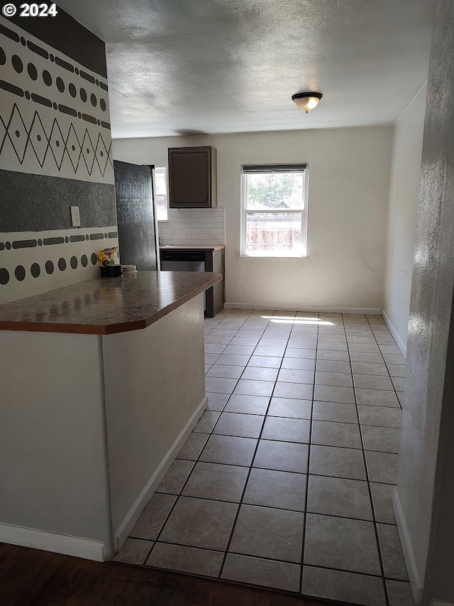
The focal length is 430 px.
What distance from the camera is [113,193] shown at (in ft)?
9.52

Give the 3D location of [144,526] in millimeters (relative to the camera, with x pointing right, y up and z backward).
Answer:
(-366, -988, -1890)

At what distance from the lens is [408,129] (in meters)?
4.30

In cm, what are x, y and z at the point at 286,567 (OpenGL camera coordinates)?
(23, -103, -166)

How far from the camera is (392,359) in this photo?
4.04 m

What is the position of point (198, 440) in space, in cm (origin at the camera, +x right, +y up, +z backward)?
(-18, -84, -261)

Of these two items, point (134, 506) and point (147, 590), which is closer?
point (147, 590)

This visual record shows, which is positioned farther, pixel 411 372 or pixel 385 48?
pixel 385 48

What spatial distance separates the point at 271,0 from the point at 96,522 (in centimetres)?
256

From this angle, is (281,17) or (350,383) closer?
(281,17)

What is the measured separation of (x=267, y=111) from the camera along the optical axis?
14.9 feet

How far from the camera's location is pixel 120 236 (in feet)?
11.4

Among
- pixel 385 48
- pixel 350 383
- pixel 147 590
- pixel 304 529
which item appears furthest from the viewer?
pixel 350 383

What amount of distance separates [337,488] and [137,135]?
17.1ft

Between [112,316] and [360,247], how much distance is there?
4.67 meters

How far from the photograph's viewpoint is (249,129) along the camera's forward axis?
5516mm

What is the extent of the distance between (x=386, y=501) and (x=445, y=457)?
84cm

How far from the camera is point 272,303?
612 cm

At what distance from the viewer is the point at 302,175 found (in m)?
5.71

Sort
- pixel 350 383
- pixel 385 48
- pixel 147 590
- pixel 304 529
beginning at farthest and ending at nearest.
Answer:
pixel 350 383
pixel 385 48
pixel 304 529
pixel 147 590

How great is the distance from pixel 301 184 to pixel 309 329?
200cm

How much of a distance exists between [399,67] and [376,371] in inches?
95.2

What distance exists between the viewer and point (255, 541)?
1.79 m
